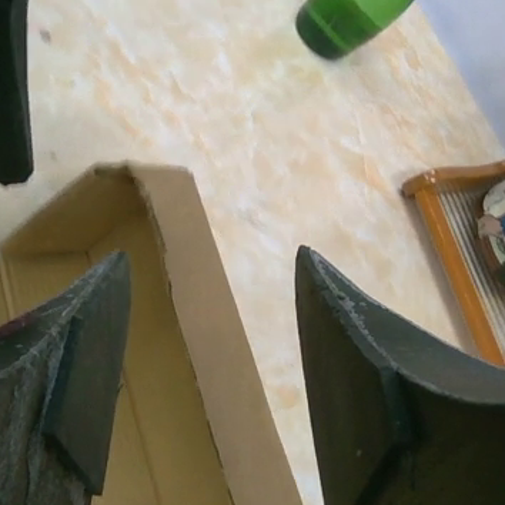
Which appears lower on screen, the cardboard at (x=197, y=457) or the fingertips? In the photo, the cardboard at (x=197, y=457) appears lower than the fingertips.
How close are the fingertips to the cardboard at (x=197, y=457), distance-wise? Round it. Distance from the claw tips to the cardboard at (x=197, y=457) is estimated at 16cm.
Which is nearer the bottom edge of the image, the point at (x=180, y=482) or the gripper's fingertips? The point at (x=180, y=482) is closer to the bottom edge than the gripper's fingertips.
